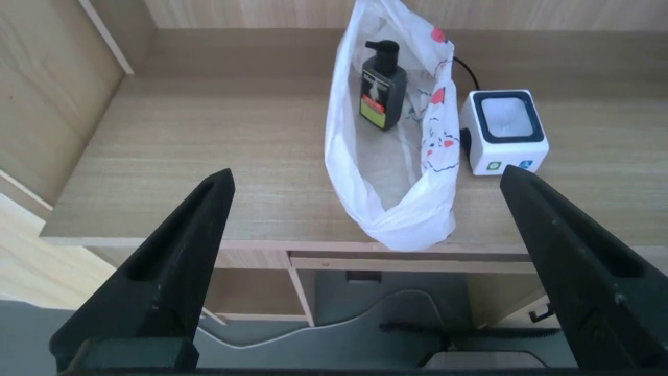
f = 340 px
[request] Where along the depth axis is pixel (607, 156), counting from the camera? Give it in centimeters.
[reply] ~52.6cm.
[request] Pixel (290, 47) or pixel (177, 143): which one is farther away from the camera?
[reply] Pixel (290, 47).
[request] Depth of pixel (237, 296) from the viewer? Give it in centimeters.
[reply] ~101.7cm.
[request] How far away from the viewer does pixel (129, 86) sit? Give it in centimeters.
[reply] ~60.0cm.
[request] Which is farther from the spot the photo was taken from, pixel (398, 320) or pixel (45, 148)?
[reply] Pixel (398, 320).
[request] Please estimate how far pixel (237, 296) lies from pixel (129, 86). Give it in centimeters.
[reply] ~64.9cm.
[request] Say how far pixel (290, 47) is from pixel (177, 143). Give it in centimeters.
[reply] ~29.2cm.
